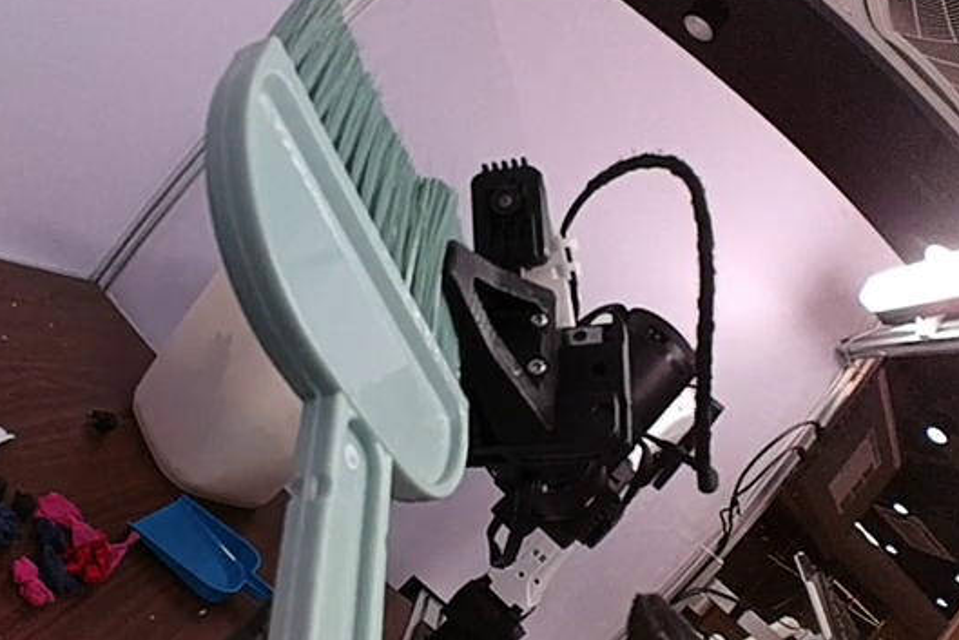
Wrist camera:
To stretch a string straight from the camera to one object, which needs the shorter string, the brush handle located at [325, 637] or the green brush located at [414, 209]?
Answer:
the brush handle
To touch the brush handle located at [325, 637], would the camera have to travel farther than the green brush located at [414, 209] is from it?
Answer:
no
